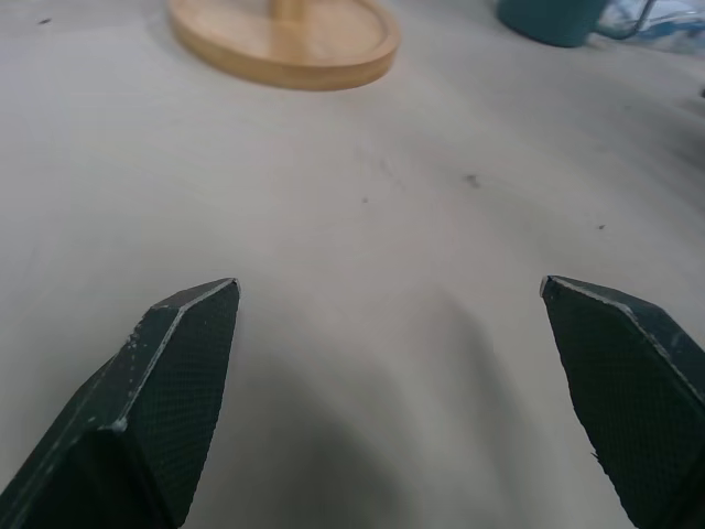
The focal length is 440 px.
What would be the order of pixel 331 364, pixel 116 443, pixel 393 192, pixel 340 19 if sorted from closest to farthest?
1. pixel 116 443
2. pixel 331 364
3. pixel 393 192
4. pixel 340 19

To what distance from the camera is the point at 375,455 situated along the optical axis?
0.344ft

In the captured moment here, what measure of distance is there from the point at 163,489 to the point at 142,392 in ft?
0.051

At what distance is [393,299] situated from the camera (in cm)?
13.7

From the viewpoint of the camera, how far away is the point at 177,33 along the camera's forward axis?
0.741ft

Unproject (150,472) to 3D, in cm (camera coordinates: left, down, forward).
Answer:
(2.8, 2.9, 6.0)

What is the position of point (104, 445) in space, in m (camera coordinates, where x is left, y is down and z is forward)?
(0.032, 0.023, 0.056)

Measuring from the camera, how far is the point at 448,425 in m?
0.113

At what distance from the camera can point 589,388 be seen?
82mm

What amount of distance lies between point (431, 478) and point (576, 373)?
4.3cm

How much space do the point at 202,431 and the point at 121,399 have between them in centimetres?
2.2

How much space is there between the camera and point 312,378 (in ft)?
0.373

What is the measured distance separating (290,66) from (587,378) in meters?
0.188

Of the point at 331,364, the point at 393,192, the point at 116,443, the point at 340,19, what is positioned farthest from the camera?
the point at 340,19

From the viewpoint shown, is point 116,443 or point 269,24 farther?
point 269,24

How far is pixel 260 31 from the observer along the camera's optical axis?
0.226m

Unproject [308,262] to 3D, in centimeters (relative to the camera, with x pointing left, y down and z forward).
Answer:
(1.4, -0.1, 13.9)

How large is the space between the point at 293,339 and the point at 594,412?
73 mm

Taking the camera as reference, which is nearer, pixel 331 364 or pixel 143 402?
pixel 143 402

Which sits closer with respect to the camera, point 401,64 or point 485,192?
point 485,192

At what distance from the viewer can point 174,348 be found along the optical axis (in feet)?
0.225

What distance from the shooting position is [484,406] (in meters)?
0.118

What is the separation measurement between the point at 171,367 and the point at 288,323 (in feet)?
0.184
